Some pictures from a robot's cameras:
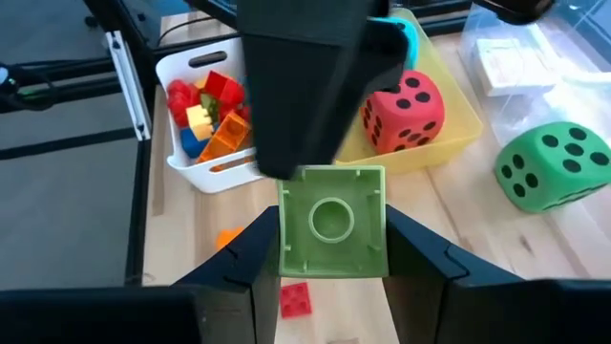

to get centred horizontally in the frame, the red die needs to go left.
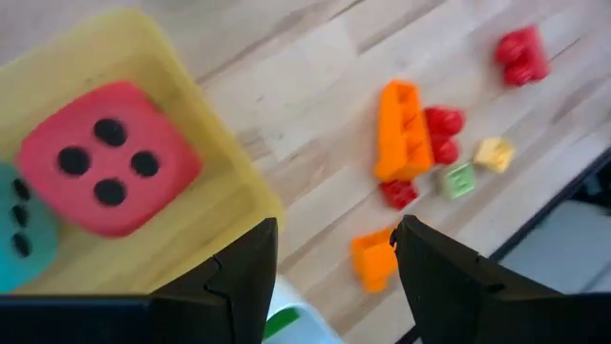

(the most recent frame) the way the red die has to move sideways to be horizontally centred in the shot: right.
